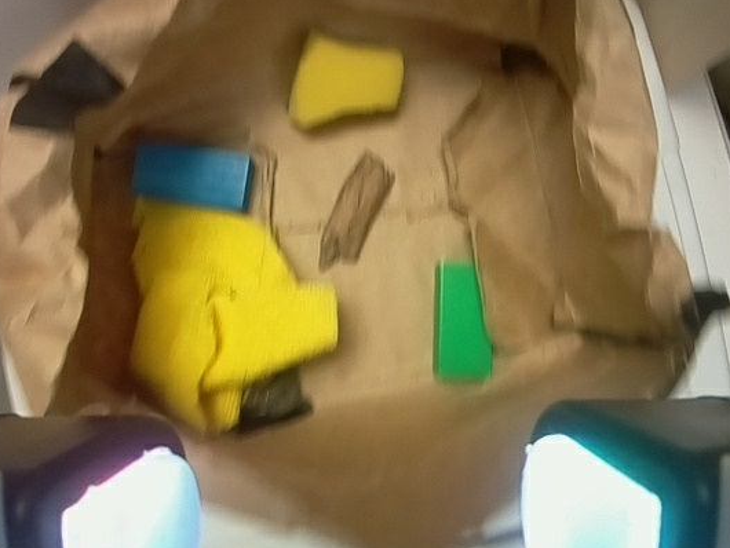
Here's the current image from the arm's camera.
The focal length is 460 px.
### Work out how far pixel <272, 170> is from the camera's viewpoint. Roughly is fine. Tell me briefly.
Maybe 26 cm.

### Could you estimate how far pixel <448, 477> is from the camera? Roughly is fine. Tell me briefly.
Estimated at 16 cm.

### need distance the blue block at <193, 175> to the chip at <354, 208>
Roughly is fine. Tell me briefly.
Straight line: 9 cm.

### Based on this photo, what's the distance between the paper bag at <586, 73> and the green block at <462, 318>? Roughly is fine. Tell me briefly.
About 13 cm apart.

